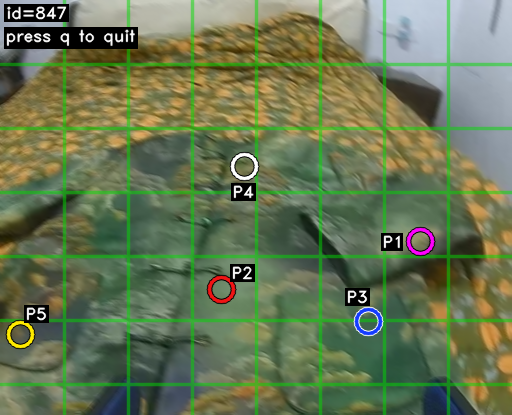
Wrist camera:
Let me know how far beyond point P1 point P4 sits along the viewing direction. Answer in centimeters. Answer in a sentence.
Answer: With point P1 set to zero depth, point P4 sits at 22.3 cm.
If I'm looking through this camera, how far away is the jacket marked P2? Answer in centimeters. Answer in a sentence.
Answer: Seen from the camera, the jacket marked P2 lies at a depth of 34.7 cm.
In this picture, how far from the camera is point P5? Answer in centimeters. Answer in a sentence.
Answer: From where the picture was taken, point P5 is about 27.3 cm away.
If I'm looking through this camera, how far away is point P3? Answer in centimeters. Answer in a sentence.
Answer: The distance from the camera to point P3 is 30.6 cm.
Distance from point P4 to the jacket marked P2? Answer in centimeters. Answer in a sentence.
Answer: The jacket marked P2 and point P4 sit about 28.0 cm from each other.
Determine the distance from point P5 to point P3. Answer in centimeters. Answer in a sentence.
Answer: Point P5 and point P3 are 37.4 cm apart.
